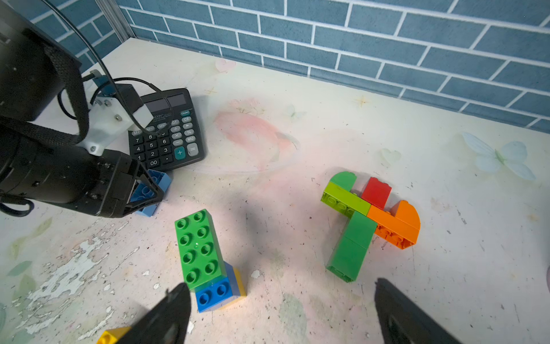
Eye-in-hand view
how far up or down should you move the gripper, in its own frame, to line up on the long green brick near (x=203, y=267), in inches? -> 2.1in down
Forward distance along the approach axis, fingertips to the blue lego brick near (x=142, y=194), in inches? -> 6.9in
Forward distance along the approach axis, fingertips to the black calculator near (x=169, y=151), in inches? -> 10.2in
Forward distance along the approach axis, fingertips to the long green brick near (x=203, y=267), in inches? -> 2.2in
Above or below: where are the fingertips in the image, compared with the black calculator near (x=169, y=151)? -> below
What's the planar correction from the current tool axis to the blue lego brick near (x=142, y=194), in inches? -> 7.8in to the left, then 2.2in down
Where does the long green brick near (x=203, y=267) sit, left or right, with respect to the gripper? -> left
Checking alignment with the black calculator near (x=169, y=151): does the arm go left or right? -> left
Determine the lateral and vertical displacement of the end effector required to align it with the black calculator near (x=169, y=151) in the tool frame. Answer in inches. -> 7.6in to the left, then 1.0in down
